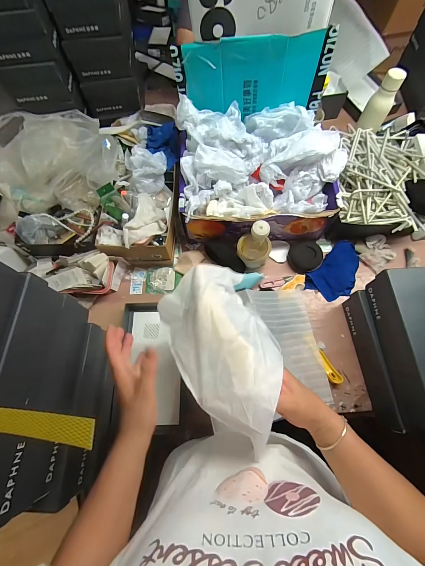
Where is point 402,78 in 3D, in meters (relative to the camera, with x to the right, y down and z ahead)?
(0.485, -0.522, 0.656)

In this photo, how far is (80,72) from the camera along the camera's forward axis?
0.731 metres

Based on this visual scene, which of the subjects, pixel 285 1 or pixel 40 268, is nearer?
pixel 285 1

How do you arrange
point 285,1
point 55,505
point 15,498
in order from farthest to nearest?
point 285,1
point 55,505
point 15,498

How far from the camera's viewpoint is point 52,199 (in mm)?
698

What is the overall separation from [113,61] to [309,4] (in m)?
0.531

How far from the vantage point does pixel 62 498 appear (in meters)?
0.416

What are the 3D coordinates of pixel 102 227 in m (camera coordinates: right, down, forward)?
(-0.285, -0.144, 0.670)

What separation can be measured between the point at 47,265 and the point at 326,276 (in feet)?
2.524

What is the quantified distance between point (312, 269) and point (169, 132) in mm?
560

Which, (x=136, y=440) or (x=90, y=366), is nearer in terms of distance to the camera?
(x=136, y=440)

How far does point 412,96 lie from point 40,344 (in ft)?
4.317

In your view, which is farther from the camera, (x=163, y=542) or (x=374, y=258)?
(x=374, y=258)

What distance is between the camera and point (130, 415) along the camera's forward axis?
0.334m

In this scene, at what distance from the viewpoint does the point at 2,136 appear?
0.709 meters

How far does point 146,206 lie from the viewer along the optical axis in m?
0.703

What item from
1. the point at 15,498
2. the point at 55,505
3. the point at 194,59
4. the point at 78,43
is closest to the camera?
the point at 15,498

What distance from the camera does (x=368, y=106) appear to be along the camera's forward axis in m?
0.753

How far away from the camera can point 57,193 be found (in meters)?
0.676

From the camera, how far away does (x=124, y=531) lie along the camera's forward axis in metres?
0.320

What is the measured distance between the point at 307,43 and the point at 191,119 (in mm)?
291

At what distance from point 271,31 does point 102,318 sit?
29.90 inches

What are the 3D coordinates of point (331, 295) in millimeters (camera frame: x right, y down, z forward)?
(328, 34, 712)
